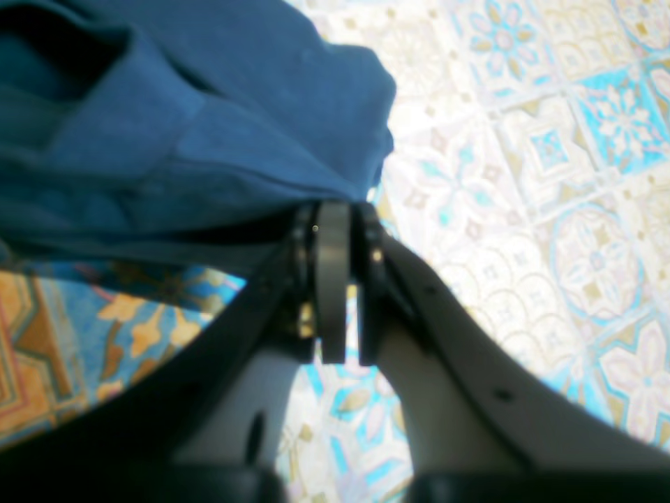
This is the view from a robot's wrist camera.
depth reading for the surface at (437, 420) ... 68 millimeters
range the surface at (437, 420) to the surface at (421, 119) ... 213 millimeters
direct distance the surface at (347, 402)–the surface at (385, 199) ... 114 millimeters
